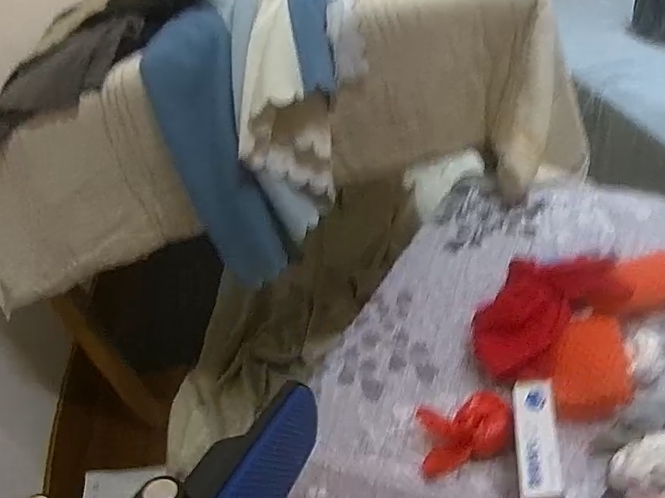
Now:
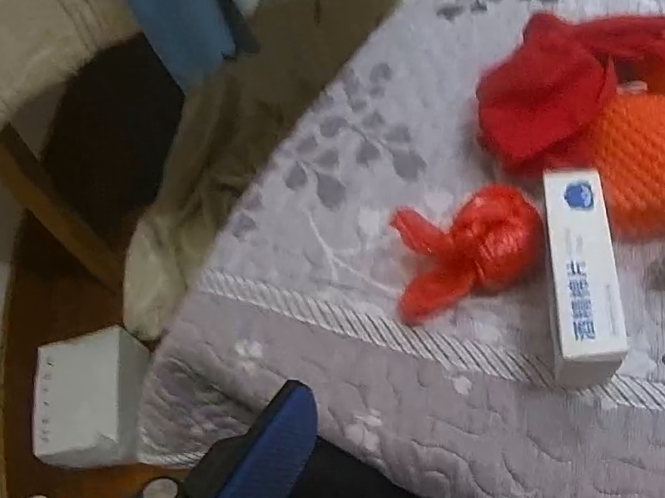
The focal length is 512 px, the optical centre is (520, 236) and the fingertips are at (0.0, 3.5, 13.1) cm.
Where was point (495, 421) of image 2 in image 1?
out of view
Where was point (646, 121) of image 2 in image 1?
[588, 342]
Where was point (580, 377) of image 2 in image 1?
out of view
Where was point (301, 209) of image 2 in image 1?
[351, 401]
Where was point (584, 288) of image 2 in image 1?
[536, 456]
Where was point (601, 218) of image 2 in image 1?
[548, 413]
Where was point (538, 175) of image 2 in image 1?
[512, 383]
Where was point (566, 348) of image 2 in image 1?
[523, 493]
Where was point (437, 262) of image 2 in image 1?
[446, 440]
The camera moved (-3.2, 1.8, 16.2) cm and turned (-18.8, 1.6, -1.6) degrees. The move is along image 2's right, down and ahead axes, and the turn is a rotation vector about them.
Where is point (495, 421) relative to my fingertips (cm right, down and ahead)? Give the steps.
Match in image 1: out of view, so can't triangulate
Depth by eye ≈ 26.0 cm
Right of the camera ≈ -1.3 cm
Down from the camera ≈ 9.9 cm
From the fingertips = (right, down, depth) − fingertips = (-1.3, 9.9, 26.0) − (0.0, 3.5, 13.1) = (-1.3, 6.4, 12.9) cm
Between the fingers? no
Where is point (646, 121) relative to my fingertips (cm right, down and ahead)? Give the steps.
Match in image 1: (588, 342)
Lens distortion: small
Without the rotation = (588, 342) rotated by (18.8, -1.6, 1.6) degrees = (572, 174)
Parallax in x = 572 − 646 = -74 px
Pixels from centre = 572 − 520 = 52 px
Depth = (focal length × move right − pixels from centre × move ahead) / parallax = (512 × (-3.2) − 52 × 16.2) / (-74) = (-1638.4 − 842.4) / (-74) = -2480.8 / (-74) = 33.5 cm
Right of the camera ≈ 8.6 cm
Down from the camera ≈ -7.8 cm
From the fingertips = (right, down, depth) − fingertips = (8.6, -7.8, 33.5) − (0.0, 3.5, 13.1) = (8.6, -11.3, 20.4) cm
Between the fingers? no
